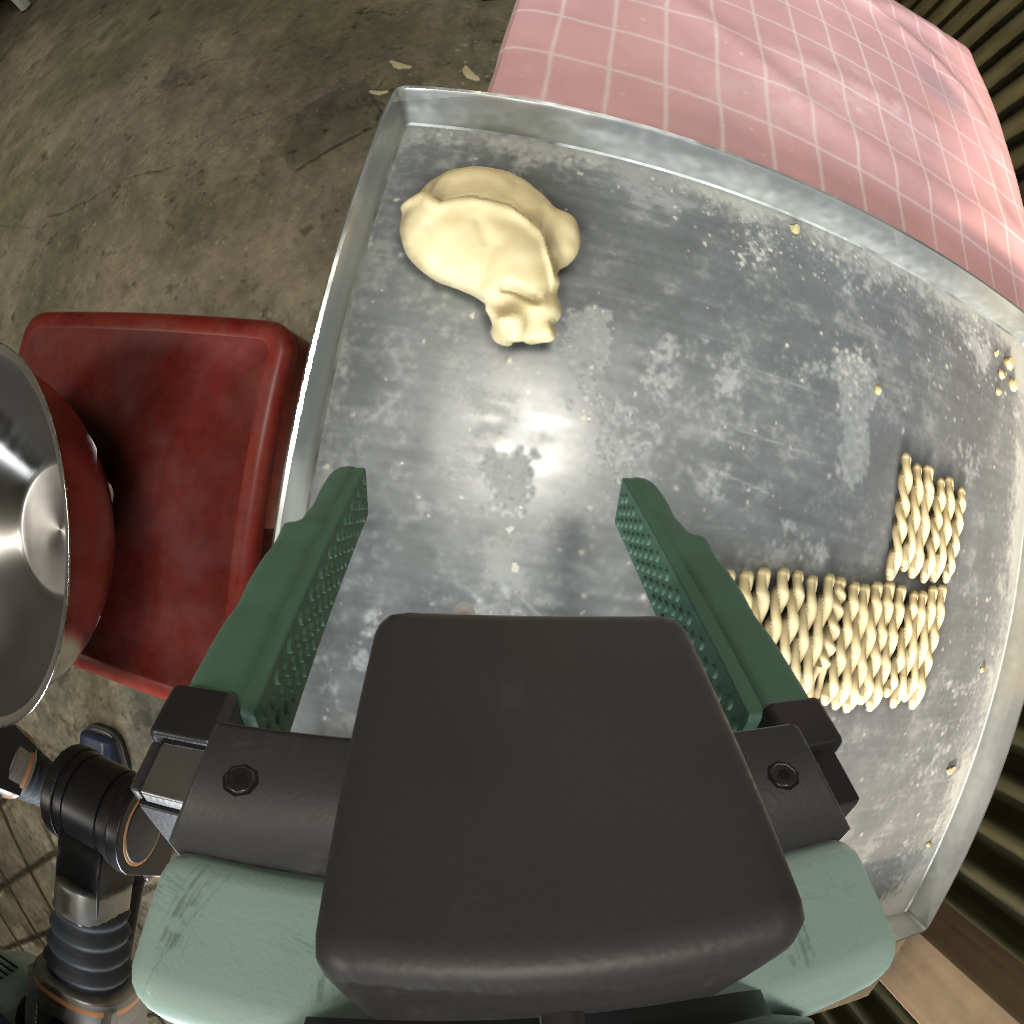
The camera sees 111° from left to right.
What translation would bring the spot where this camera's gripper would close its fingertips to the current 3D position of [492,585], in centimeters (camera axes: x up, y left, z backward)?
(-4.0, 0.3, -8.0)

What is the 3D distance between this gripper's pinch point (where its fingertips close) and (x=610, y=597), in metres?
0.11

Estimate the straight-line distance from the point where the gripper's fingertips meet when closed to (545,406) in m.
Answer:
0.10

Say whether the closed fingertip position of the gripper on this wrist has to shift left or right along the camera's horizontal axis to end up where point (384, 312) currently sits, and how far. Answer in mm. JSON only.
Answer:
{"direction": "left", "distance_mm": 57}

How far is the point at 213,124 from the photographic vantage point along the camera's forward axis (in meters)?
0.72

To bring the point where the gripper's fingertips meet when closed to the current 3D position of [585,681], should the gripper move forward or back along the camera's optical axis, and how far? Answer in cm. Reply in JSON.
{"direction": "back", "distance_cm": 12.6}

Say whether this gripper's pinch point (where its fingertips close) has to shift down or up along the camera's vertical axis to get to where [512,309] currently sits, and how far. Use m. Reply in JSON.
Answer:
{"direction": "up", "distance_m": 0.086}

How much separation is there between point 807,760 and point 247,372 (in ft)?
1.28

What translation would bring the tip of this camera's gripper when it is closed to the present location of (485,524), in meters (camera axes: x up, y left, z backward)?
(-0.011, 0.007, -0.080)

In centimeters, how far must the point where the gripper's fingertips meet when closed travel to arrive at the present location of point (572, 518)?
9.0

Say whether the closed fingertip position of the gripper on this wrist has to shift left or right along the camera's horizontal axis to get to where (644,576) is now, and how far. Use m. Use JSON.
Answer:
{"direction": "right", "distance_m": 0.042}

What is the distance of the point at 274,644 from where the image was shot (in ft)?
0.29

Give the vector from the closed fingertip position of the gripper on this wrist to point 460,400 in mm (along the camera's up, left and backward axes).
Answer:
(48, 19, -79)

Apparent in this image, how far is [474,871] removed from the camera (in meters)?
0.03

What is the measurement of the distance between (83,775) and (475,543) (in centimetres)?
48.0

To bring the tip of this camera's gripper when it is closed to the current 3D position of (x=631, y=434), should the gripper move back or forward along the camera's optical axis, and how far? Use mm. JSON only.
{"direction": "forward", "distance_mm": 85}

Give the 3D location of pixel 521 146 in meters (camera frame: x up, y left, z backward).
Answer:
(0.205, -0.005, -0.248)

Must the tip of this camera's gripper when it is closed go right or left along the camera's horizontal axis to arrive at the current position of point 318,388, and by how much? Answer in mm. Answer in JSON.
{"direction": "left", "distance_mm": 83}

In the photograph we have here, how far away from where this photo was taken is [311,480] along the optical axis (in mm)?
242

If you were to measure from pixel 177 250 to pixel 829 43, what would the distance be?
974 mm
